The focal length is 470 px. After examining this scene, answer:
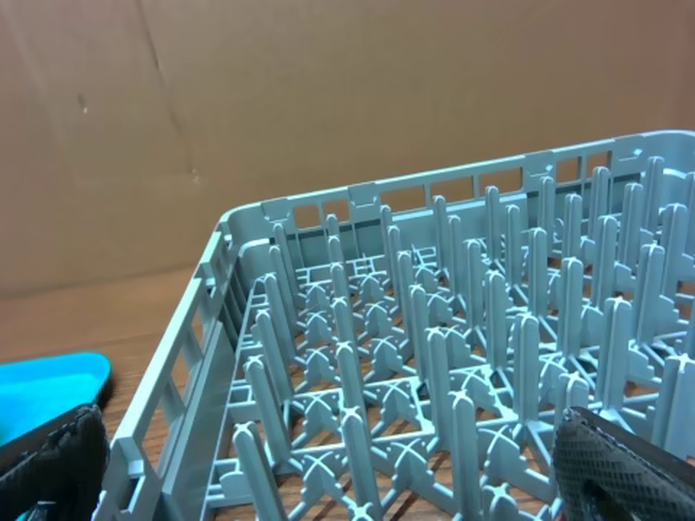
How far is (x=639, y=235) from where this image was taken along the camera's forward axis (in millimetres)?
446

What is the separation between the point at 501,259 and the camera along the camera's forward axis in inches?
19.23

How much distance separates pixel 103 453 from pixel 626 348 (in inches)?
11.37

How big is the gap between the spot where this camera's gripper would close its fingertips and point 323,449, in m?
0.196

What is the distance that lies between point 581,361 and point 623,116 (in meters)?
0.374

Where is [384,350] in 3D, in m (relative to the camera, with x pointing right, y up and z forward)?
(0.030, -0.073, 0.382)

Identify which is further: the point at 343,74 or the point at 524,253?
the point at 343,74

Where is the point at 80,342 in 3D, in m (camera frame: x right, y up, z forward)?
(-0.293, -0.090, 0.501)

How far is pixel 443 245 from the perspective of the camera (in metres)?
0.497

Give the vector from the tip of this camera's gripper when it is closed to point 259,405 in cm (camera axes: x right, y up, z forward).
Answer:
(-4.8, -5.1, 17.9)

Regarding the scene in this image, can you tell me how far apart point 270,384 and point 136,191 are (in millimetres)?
417

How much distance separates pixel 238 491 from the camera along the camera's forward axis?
277 millimetres

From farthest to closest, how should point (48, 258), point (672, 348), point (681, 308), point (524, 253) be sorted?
point (48, 258) > point (524, 253) > point (681, 308) > point (672, 348)

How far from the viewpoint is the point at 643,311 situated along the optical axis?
34.4cm

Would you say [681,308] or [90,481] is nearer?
[90,481]

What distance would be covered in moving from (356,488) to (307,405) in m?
0.096

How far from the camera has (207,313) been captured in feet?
1.196

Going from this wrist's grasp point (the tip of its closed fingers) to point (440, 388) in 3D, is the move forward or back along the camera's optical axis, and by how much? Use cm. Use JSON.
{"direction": "forward", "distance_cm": 18.6}

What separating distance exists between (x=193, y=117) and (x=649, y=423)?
523 millimetres

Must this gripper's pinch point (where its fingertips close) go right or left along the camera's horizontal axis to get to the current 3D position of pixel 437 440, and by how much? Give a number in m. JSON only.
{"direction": "right", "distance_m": 0.059}

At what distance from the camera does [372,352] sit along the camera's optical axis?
38.6 cm

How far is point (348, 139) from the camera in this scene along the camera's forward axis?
0.572 m

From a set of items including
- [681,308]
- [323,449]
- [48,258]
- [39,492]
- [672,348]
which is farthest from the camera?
[48,258]

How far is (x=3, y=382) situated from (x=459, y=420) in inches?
17.70

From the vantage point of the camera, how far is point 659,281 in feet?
1.118

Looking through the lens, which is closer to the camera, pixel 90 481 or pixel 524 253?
pixel 90 481

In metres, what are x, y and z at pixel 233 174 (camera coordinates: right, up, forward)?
(-0.143, 0.108, 0.583)
